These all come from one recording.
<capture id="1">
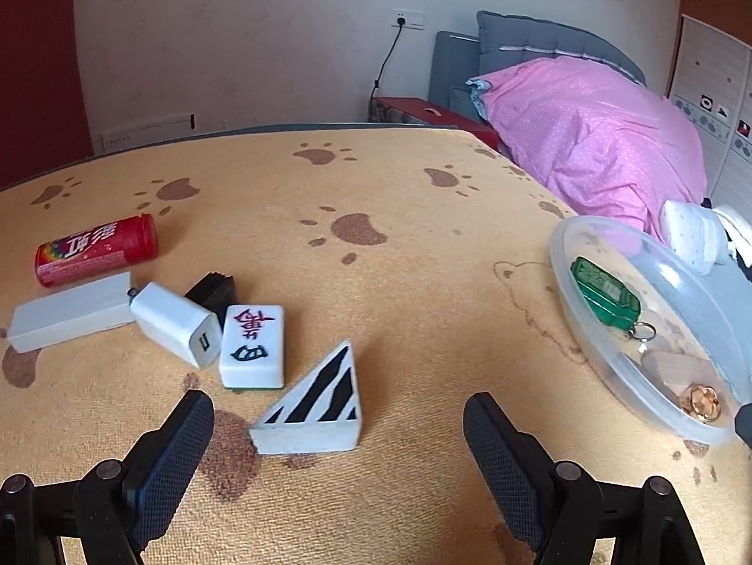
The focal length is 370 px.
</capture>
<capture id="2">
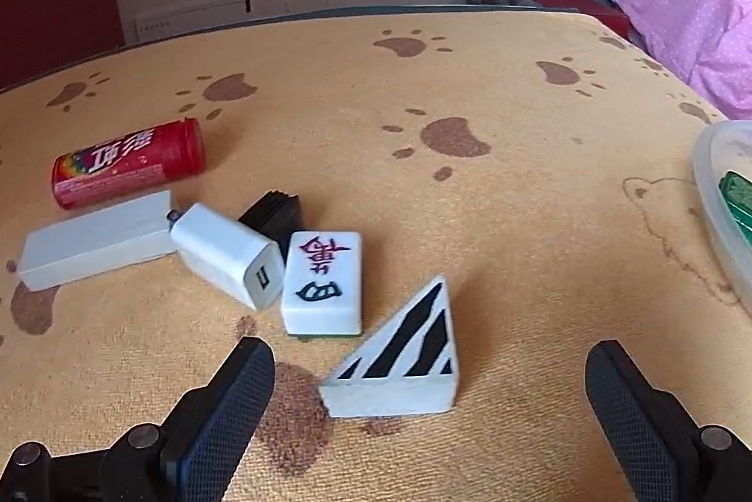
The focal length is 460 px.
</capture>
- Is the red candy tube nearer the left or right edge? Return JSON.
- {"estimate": "left"}
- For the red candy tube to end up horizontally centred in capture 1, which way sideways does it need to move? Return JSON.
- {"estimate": "right"}
